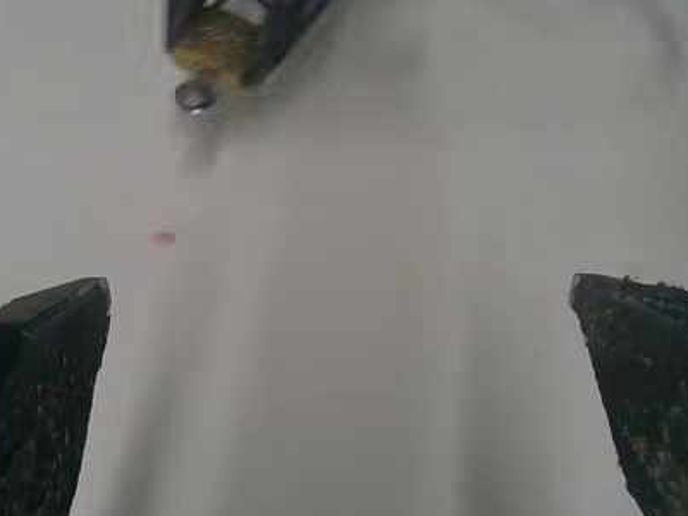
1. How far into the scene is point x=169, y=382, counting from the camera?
182 millimetres
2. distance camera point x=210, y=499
164 millimetres
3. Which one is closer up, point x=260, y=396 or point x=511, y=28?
Point x=260, y=396
